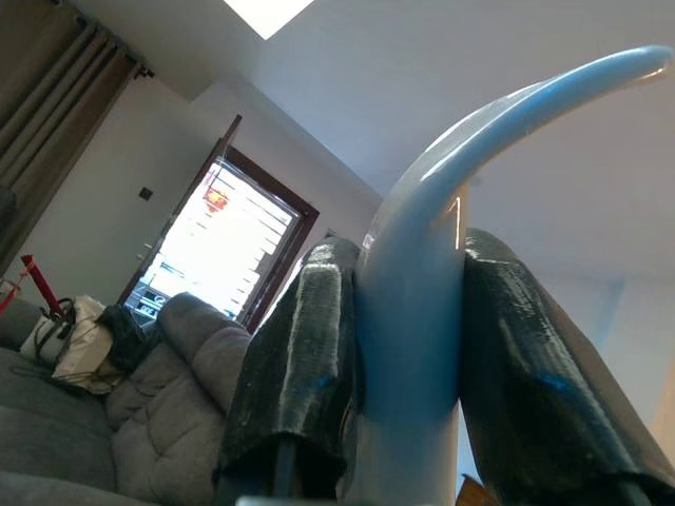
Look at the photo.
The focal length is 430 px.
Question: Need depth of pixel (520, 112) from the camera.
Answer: About 6.4 centimetres.

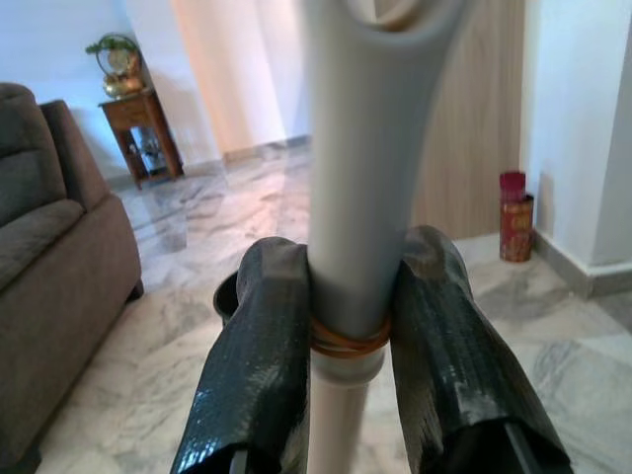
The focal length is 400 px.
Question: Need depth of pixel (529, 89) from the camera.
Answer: About 125.1 centimetres.

